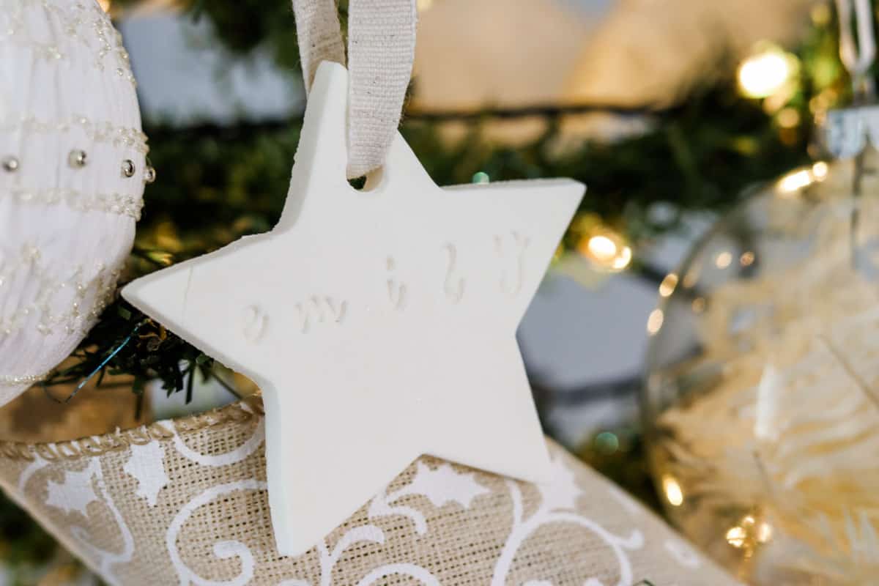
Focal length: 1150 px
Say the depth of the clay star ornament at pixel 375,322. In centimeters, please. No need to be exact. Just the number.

20

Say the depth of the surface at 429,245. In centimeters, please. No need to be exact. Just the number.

20

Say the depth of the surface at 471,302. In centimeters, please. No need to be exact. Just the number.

21

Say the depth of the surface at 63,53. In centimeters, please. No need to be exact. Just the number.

18

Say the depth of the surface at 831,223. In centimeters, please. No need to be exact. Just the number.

24

